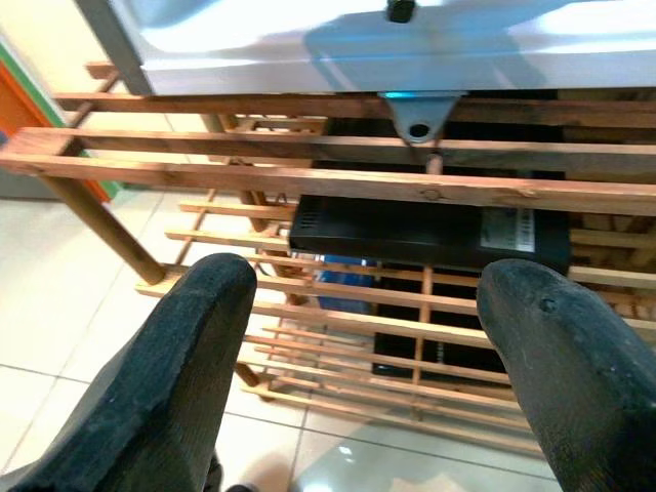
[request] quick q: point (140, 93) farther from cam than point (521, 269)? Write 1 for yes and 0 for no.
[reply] 1
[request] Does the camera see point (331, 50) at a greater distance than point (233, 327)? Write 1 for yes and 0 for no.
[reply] 1
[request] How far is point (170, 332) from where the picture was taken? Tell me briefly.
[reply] The depth at point (170, 332) is 64 mm.
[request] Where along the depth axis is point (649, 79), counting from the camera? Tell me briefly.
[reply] The z-distance from the camera to point (649, 79) is 213 mm.
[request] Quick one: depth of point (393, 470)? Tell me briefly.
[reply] Point (393, 470) has a depth from the camera of 715 mm.
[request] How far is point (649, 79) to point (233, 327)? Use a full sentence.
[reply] In the real scene, point (649, 79) and point (233, 327) are separated by 247 mm, point to point.
